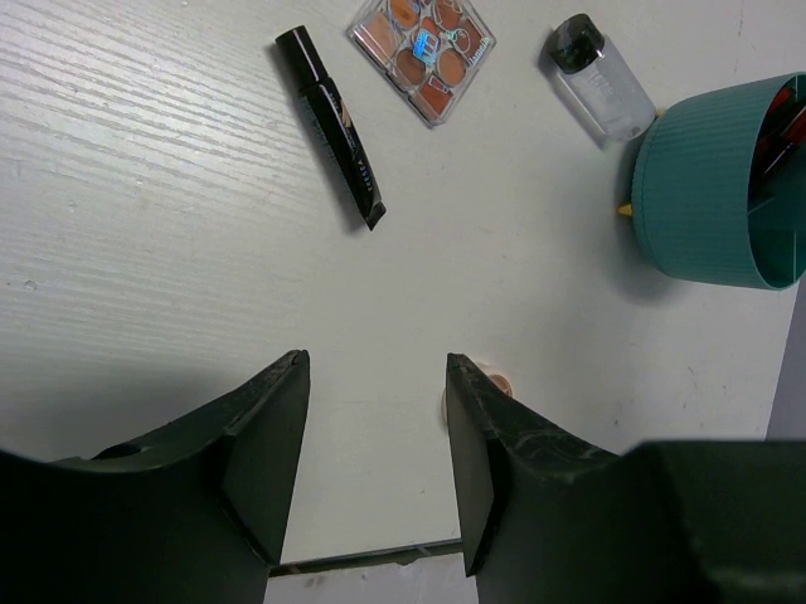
Operator: Starting at the black cap seen at (574, 44) in the picture, which direction, left or right, leads horizontally to the palette?
(a) left (b) right
Robot: a
Operator: Does moving the palette leftward, as the camera sees it, eat into the gap between it and the black cap seen at (574, 44)?
(a) no (b) yes
Robot: a
